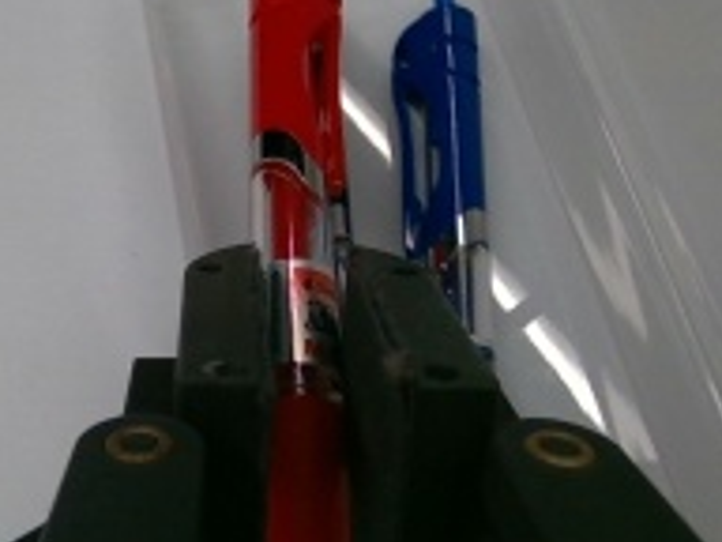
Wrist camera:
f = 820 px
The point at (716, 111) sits 168 mm from the camera.
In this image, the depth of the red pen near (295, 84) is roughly 107 mm.
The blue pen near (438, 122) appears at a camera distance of 151 mm.
